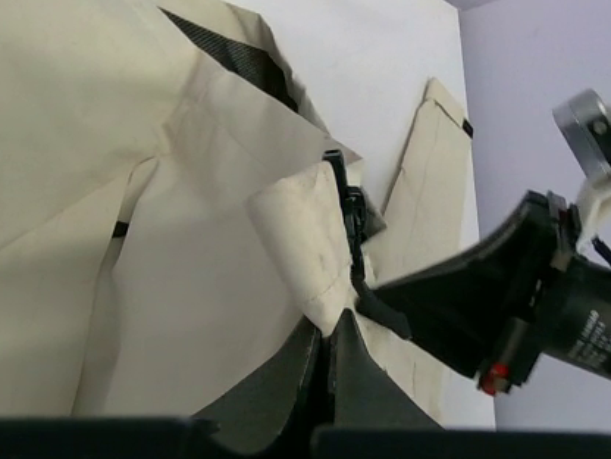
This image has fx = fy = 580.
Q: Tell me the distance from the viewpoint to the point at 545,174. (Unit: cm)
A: 78.5 centimetres
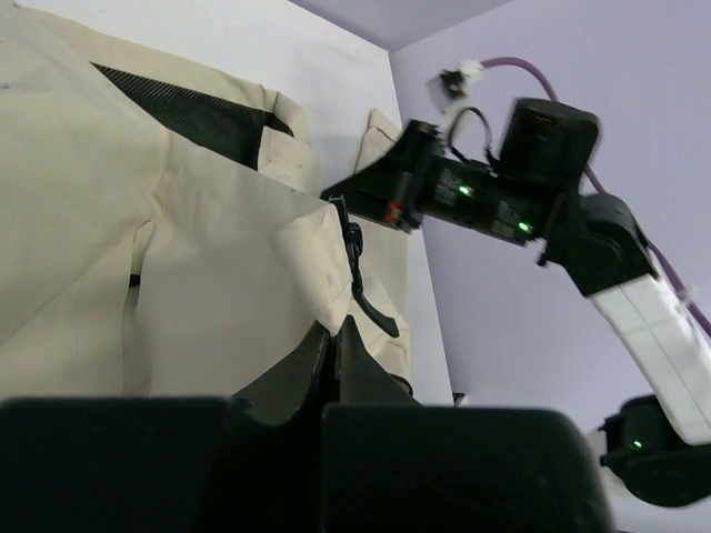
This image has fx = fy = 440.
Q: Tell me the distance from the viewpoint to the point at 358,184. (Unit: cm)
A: 41.3 centimetres
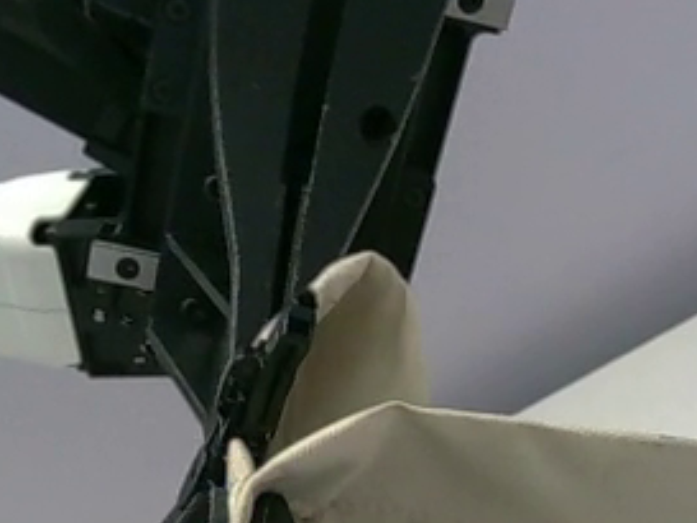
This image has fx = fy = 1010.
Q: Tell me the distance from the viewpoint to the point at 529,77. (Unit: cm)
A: 65.9 centimetres
